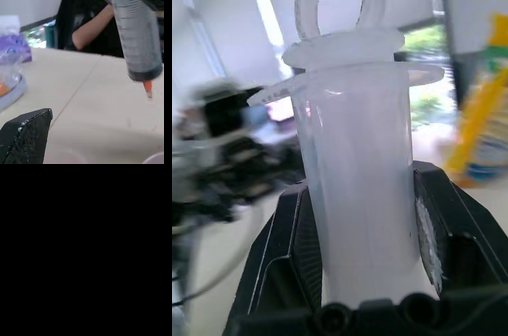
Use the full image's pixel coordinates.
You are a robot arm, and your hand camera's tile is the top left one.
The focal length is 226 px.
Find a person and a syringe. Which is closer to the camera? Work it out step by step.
Person: pixel (92, 20), depth: about 98.7 cm
Syringe: pixel (135, 24), depth: about 24.8 cm
Compare the depths: 24.8 < 98.7
Answer: syringe
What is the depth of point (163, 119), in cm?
45.9
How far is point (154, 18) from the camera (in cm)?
24.9
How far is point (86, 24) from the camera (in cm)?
99.7
